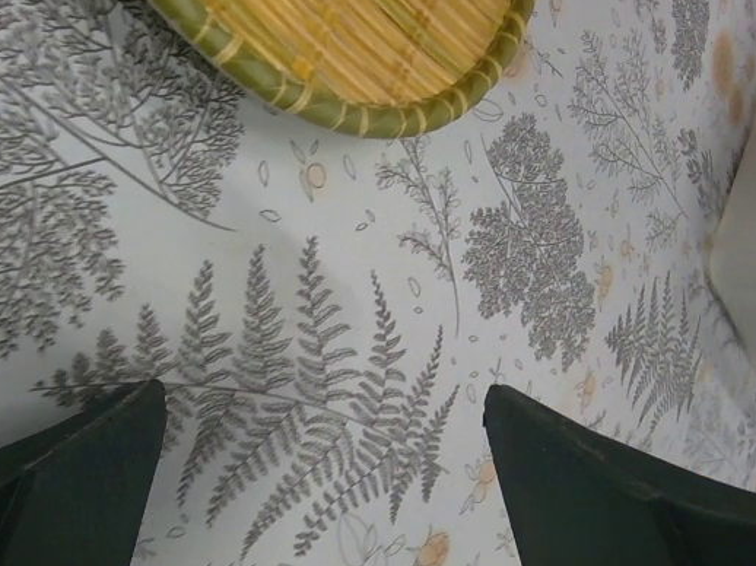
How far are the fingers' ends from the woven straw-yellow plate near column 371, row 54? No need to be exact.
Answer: 4 in
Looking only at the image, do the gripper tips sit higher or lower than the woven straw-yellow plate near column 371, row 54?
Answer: lower
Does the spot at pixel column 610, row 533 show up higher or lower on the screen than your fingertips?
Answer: lower
